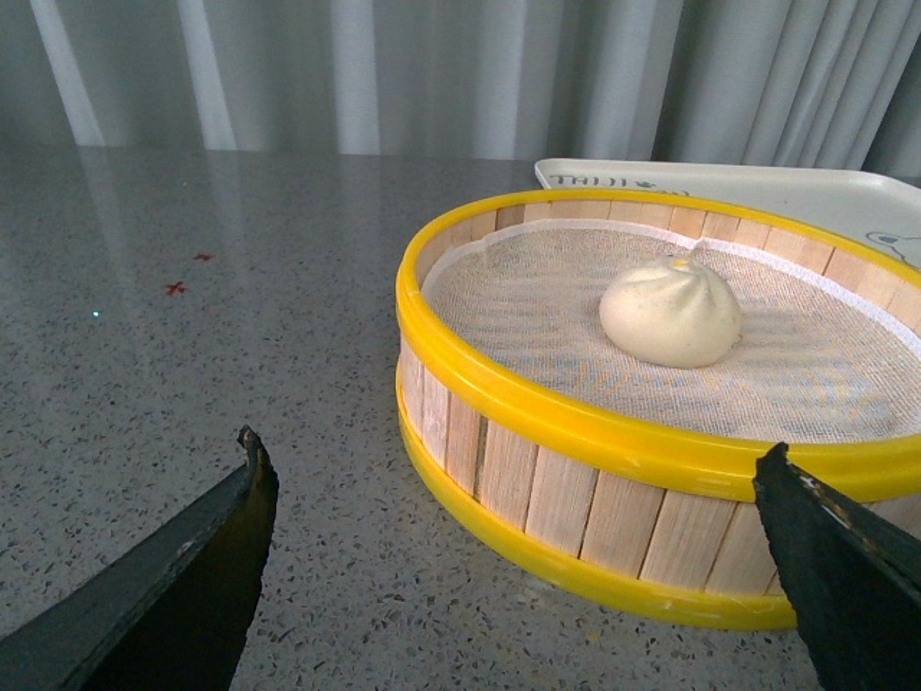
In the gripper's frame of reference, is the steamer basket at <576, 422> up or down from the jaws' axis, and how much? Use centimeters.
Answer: 2.3 centimeters down
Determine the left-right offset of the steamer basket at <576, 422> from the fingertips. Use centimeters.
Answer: 2.2 centimeters to the right
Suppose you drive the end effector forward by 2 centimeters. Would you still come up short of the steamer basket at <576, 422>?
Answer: yes
